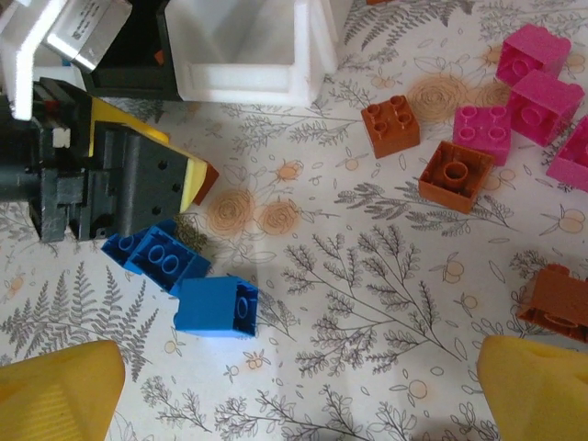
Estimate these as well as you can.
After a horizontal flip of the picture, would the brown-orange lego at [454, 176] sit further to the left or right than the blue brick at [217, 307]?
left

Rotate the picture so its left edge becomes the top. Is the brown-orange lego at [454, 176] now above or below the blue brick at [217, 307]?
below

